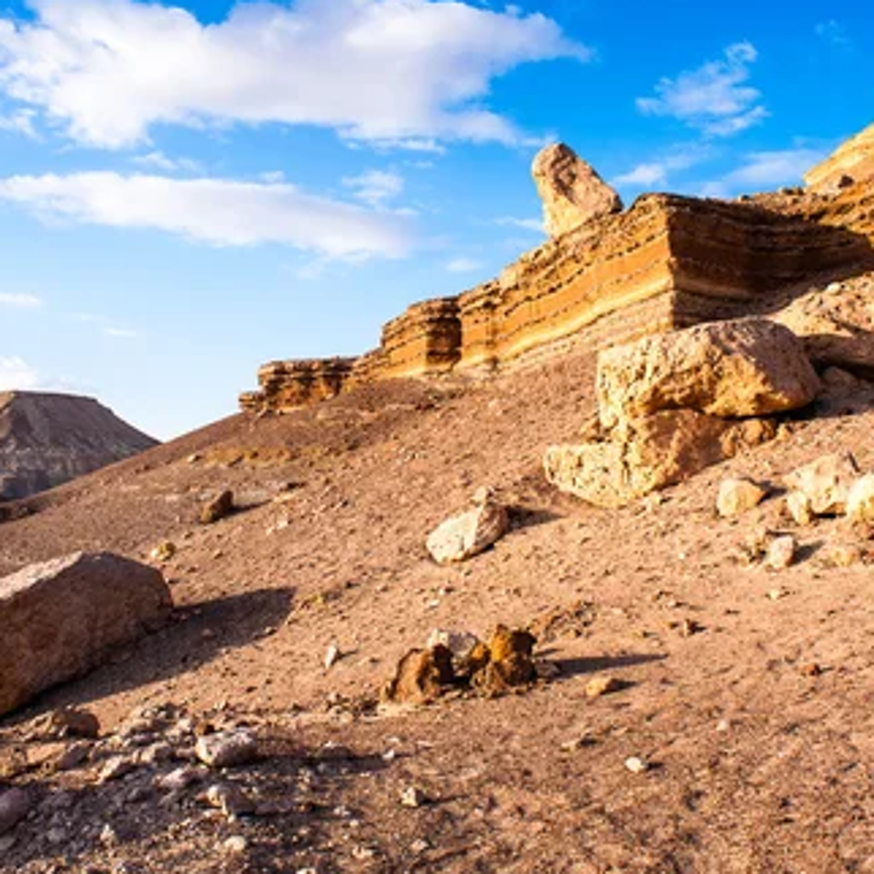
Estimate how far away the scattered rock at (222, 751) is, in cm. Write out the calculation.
Edge pixels: (195, 754), (259, 743)
Physical size ≈ 39.2 cm
Size in the image = sqrt((259 - 195)^2 + (754 - 743)^2) = 65 px
Focal length ≈ 800 px
Distance from the camera = focal length * physical size / size in the image = 800 * 39.2 / 65 = 482.5 cm
